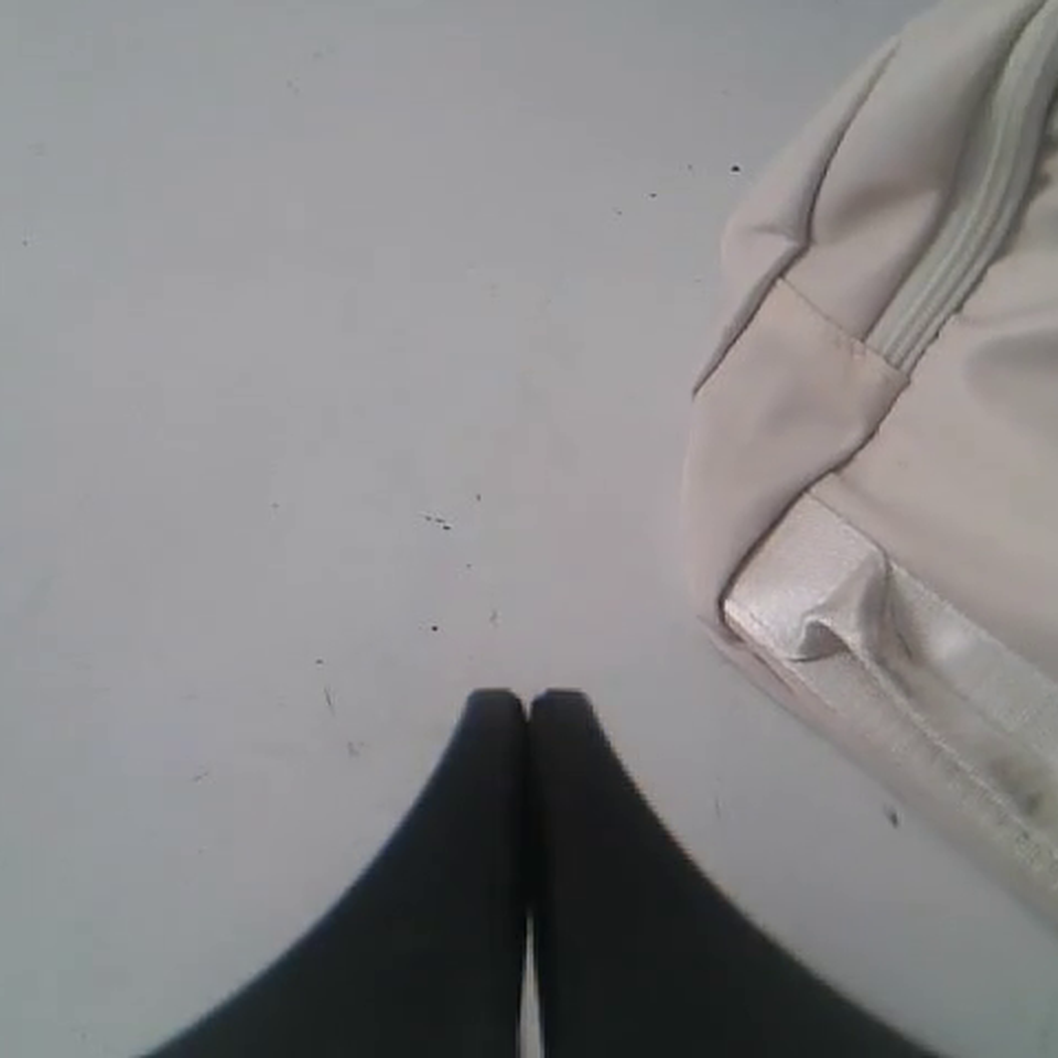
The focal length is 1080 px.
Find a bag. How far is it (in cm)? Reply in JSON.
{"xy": [953, 483], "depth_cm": 24.5}
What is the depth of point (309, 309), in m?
0.388
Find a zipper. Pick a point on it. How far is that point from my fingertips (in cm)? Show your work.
Where the fingertips would meet: pixel (527, 769), depth ≈ 12.0 cm
Zipper: pixel (997, 164), depth ≈ 22.9 cm
Forward = object depth - fingertip depth = 22.9 - 12.0 = 10.9 cm
Right of the fingertips ≈ 10.0 cm
Down from the fingertips ≈ -9.8 cm
Distance = sqrt(forward^2 + right^2 + down^2) = sqrt(10.9^2 + 10.0^2 + (-9.8)^2) = 17.7 cm
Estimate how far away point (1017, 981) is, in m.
0.225
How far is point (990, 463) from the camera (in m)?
0.240
